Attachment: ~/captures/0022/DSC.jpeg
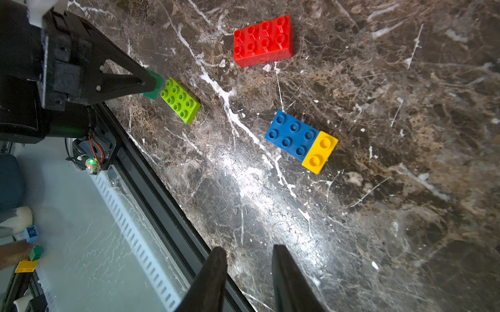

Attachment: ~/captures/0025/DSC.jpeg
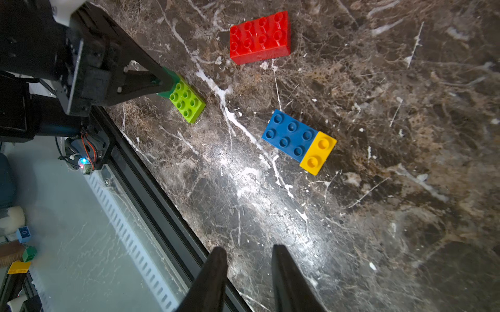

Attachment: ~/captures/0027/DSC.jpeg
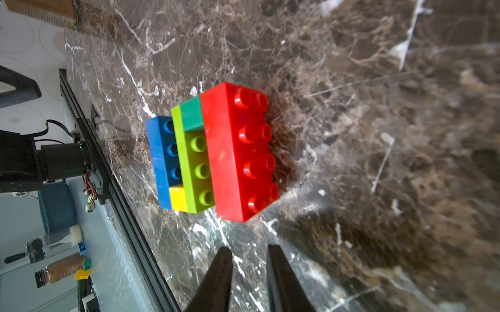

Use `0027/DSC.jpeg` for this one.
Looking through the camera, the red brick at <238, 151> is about 84 mm away.
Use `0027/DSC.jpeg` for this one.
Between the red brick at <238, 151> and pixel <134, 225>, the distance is 270 mm.
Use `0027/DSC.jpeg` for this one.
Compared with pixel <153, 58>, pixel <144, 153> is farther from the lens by 38 mm.
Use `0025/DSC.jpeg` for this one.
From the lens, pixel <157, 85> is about 211 mm away.
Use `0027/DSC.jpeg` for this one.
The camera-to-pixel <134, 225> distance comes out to 267 mm.
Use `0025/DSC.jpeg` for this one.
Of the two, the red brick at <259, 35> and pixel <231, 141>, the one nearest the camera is the red brick at <259, 35>.
